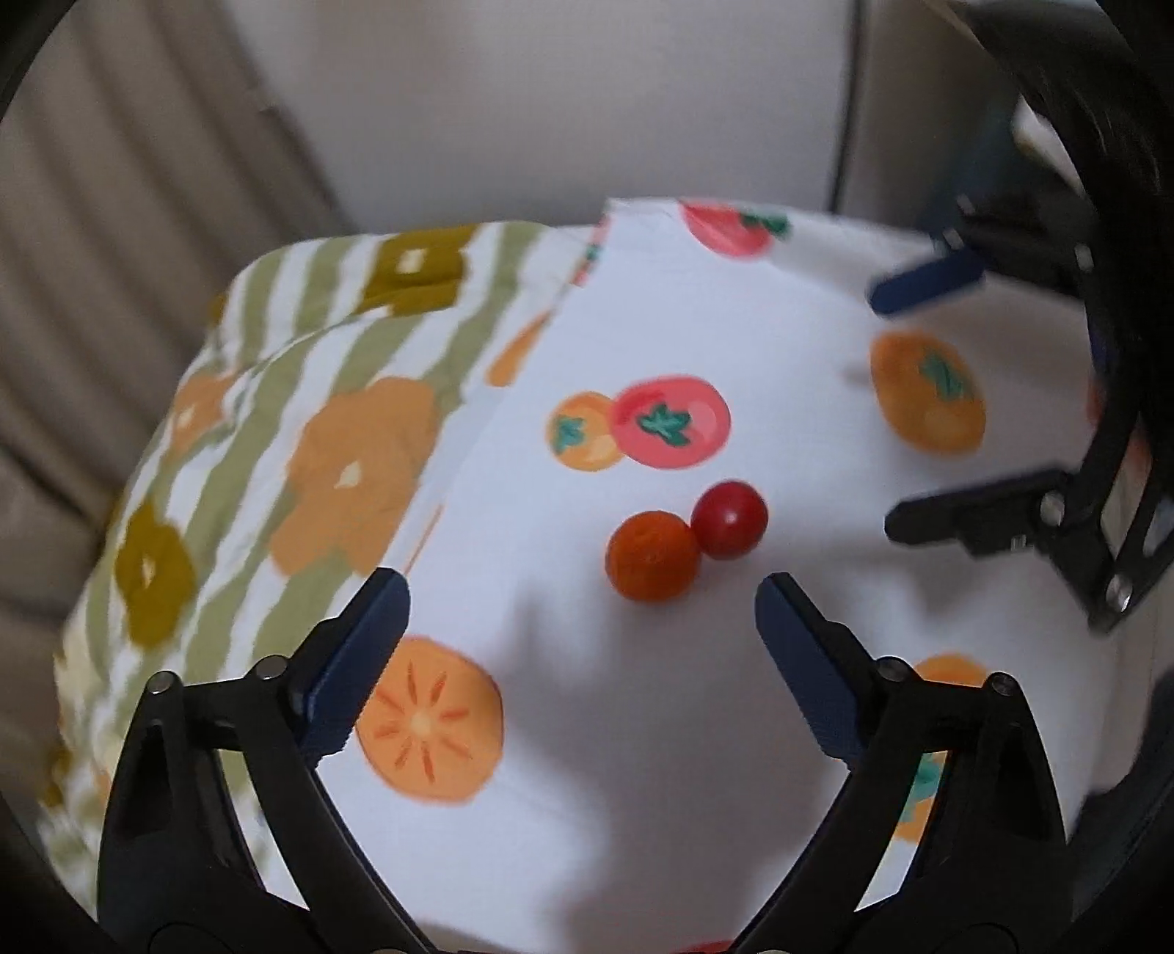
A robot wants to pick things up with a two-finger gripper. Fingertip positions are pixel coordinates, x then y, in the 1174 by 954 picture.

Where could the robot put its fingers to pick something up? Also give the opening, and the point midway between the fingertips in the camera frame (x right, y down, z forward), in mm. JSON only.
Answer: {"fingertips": [[667, 497], [717, 606]], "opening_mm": 55, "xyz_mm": [46, 44, 189]}

